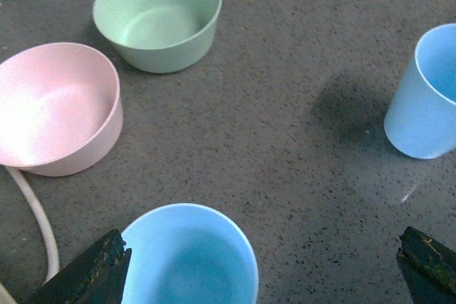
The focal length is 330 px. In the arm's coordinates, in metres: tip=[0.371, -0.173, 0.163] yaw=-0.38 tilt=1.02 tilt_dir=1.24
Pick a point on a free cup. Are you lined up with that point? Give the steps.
Free cup: at (156, 11)
Going straight down, the gripper lands at: (250, 274)
Gap right in the image ≈ -0.093 m
Gap up in the image ≈ 0.282 m
Image right, in the arm's axes = (cos(yaw), sin(yaw)) = (cos(-0.38), sin(-0.38)) = (0.929, -0.371)
Image up, in the arm's axes = (-sin(yaw), cos(yaw)) = (0.371, 0.929)
Move = gap right × image right + gap up × image up = -0.093 × (0.929, -0.371) + 0.282 × (0.371, 0.929) = (0.018, 0.296) m
New position = tip + move = (0.371, -0.173) + (0.018, 0.296) = (0.389, 0.123) m
Length of the move = √(0.018² + 0.296²) = 0.297 m
Lined up (within 0.02 m)? 0.297 ≥ 0.02, so no
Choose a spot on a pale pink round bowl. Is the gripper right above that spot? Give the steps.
Pale pink round bowl: at (45, 112)
Going straight down, the gripper lands at: (250, 274)
Gap right in the image ≈ -0.184 m
Gap up in the image ≈ 0.154 m
Image right, in the arm's axes = (cos(yaw), sin(yaw)) = (cos(-0.38), sin(-0.38)) = (0.929, -0.371)
Image up, in the arm's axes = (-sin(yaw), cos(yaw)) = (0.371, 0.929)
Move = gap right × image right + gap up × image up = -0.184 × (0.929, -0.371) + 0.154 × (0.371, 0.929) = (-0.114, 0.211) m
New position = tip + move = (0.371, -0.173) + (-0.114, 0.211) = (0.257, 0.038) m
Length of the move = √((-0.114)² + 0.211²) = 0.240 m
Lined up (within 0.02 m)? 0.240 ≥ 0.02, so no
